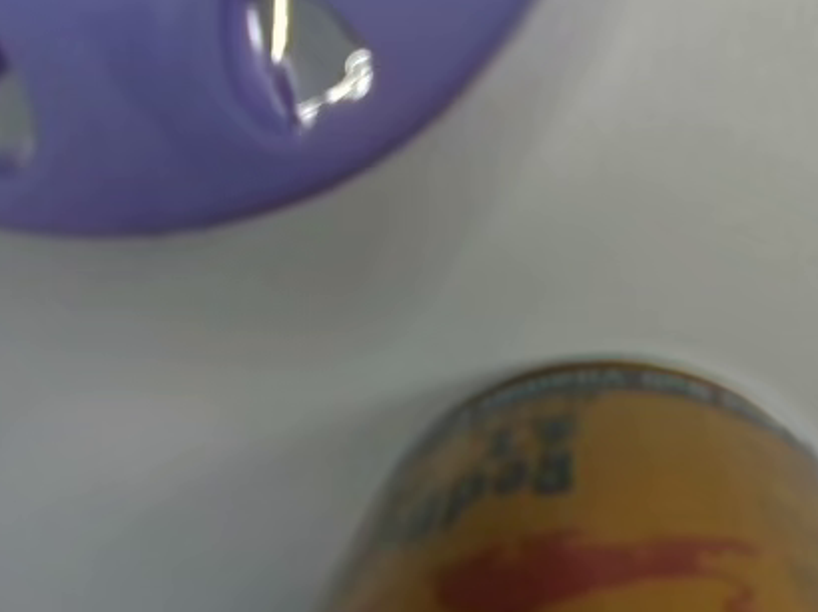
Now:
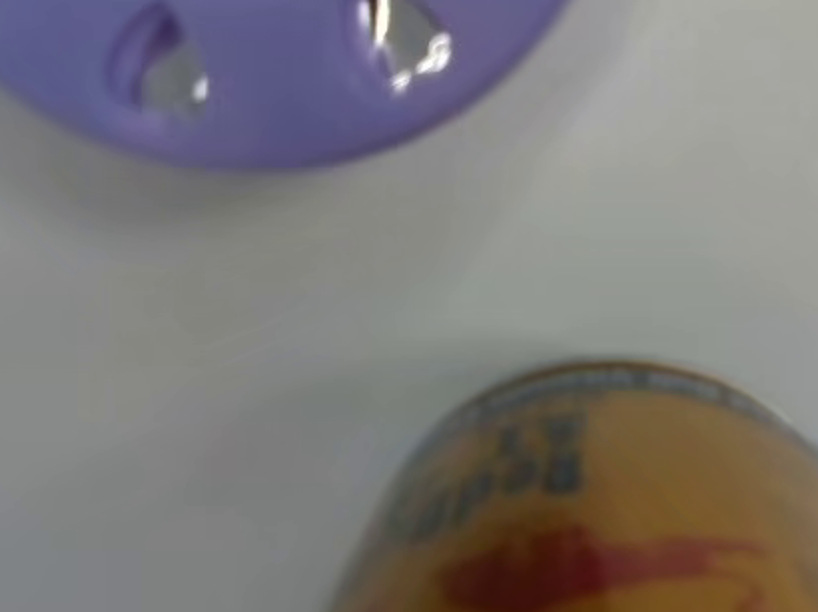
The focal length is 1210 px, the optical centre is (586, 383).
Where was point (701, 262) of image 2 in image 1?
[712, 314]
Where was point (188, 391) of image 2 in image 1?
[74, 471]
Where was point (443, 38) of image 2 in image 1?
[363, 56]
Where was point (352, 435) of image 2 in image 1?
[279, 524]
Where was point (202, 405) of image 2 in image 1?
[92, 488]
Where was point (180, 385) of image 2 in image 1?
[64, 464]
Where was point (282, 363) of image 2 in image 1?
[190, 437]
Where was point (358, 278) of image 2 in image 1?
[282, 332]
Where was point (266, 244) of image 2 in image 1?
[165, 290]
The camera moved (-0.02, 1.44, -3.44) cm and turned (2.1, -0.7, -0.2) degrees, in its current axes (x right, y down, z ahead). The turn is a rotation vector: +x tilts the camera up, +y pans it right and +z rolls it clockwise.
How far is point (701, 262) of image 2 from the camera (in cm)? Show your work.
In image 1: (712, 314)
Lens distortion: small
Without the rotation = (712, 314) rotated by (-2.1, 0.7, 0.2) degrees = (727, 359)
Shift in y = 359 − 262 = 97 px
Pixels from centre = 359 − 383 = -24 px
Depth = (focal length × move down − pixels from centre × move ahead) / shift = (1210 × 1.44 − (-24) × (-3.44)) / 97 = (1742.4 − 82.56) / 97 = 1659.84 / 97 = 17.1 cm
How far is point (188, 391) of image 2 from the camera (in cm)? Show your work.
In image 1: (74, 471)
Lens distortion: small
Without the rotation = (74, 471) rotated by (-2.1, 0.7, 0.2) degrees = (89, 513)
Shift in y = 513 − 391 = 122 px
Pixels from centre = 513 − 383 = 130 px
Depth = (focal length × move down − pixels from centre × move ahead) / shift = (1210 × 1.44 − 130 × (-3.44)) / 122 = (1742.4 − (-447.2)) / 122 = 2189.6 / 122 = 17.9 cm
